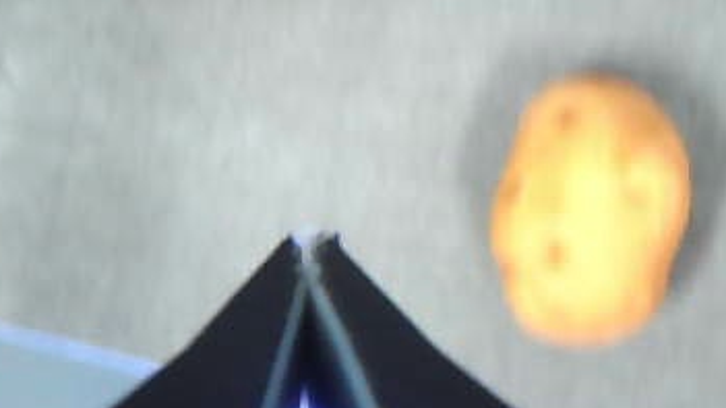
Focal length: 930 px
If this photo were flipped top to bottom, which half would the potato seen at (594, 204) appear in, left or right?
Right.
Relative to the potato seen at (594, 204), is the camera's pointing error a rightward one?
No.
